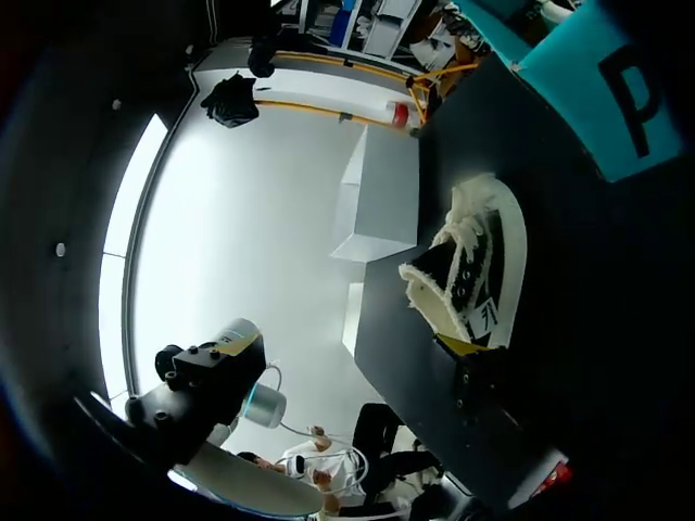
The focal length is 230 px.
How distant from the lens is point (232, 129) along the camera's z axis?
161.6cm

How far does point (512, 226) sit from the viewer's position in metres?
0.199

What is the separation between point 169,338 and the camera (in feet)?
4.285

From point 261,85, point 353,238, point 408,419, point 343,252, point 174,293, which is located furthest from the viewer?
point 261,85

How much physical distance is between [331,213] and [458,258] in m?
1.563

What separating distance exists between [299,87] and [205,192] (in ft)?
4.418

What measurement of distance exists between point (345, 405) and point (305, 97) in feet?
9.319

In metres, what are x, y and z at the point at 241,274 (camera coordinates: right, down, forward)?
(-0.775, 0.111, 1.513)

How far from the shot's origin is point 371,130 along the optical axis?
48.5 cm

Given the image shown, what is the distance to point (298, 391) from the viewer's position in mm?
1476

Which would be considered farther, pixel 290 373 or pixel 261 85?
pixel 261 85

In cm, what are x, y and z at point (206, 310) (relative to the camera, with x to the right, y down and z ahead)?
(-105.1, 38.6, 141.7)

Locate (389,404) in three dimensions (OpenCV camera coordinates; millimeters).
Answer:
(92, 339, 448)

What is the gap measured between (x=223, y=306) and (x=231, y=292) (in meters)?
0.127

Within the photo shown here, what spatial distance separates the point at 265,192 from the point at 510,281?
1.720 meters

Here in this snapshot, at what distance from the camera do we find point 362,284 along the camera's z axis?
144.1 cm

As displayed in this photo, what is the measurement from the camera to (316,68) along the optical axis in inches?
61.06

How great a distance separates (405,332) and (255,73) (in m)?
2.066

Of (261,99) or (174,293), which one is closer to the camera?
(174,293)

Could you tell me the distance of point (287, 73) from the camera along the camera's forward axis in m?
1.554

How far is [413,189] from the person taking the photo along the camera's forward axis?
0.492m

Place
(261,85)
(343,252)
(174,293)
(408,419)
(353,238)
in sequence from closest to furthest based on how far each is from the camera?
(408,419)
(353,238)
(343,252)
(174,293)
(261,85)

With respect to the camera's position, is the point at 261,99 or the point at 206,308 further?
the point at 261,99
